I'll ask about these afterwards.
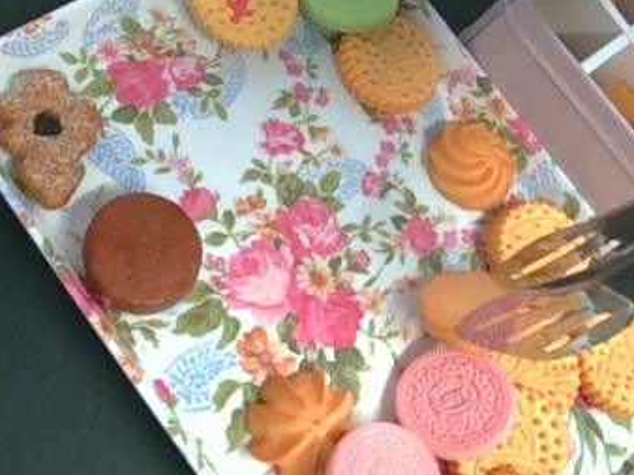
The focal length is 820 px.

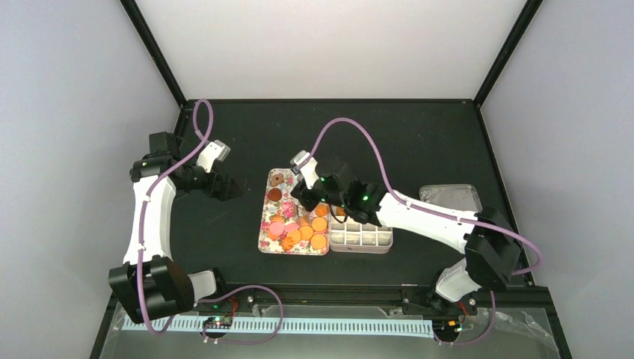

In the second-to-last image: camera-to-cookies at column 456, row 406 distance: 30.6 cm
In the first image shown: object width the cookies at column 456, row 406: 4.4 cm
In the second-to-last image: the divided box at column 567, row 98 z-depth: 33.9 cm
